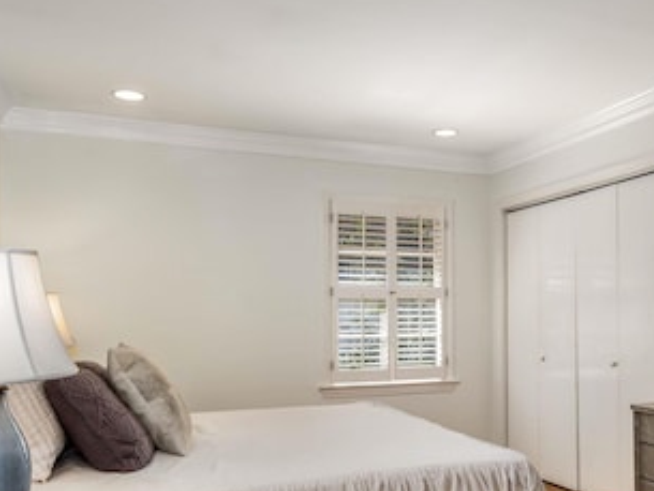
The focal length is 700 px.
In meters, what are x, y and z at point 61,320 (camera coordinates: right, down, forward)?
(-1.47, 0.44, 4.22)

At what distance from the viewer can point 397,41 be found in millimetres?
3240

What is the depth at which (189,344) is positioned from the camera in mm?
4654

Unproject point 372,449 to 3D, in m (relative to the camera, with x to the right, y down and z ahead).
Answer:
(0.18, 0.81, 2.71)

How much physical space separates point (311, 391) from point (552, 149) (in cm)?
232

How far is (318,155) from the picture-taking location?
5.03 metres

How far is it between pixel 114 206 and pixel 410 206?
198cm

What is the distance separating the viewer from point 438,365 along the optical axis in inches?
201

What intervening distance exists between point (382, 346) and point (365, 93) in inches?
73.9

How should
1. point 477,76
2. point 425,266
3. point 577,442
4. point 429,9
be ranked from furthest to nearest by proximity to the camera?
point 425,266, point 577,442, point 477,76, point 429,9

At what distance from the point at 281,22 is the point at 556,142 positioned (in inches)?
87.5

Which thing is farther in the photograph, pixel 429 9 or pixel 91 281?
pixel 91 281

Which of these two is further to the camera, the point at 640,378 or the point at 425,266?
the point at 425,266

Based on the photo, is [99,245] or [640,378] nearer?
[640,378]

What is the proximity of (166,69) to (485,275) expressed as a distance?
2.75 metres

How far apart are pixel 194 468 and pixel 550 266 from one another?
9.84 feet

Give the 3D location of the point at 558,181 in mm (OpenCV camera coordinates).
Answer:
(1535, -428, 4520)

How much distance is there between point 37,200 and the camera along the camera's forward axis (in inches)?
179

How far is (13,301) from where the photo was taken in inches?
69.7

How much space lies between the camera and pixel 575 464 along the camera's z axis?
4.31 metres

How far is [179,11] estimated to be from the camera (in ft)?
10.0

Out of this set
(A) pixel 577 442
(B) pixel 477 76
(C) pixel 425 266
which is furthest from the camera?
(C) pixel 425 266

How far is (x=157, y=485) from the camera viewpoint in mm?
2304
